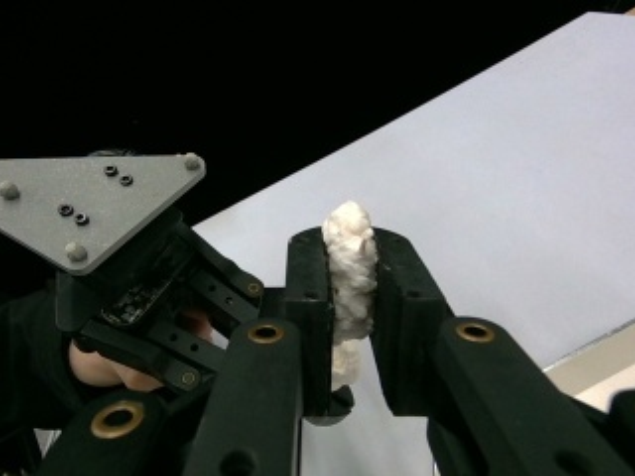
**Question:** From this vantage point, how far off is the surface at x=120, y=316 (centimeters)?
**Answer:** 17.5 centimeters

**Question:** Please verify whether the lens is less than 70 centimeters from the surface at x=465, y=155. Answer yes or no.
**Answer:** yes

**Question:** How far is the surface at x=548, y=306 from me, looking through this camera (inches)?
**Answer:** 9.0 inches

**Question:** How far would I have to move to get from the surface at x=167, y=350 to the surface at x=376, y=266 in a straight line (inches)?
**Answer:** 4.6 inches

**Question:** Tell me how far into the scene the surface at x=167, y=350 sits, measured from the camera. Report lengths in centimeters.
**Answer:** 18.1 centimeters

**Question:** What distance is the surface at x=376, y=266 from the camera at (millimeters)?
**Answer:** 105 millimeters

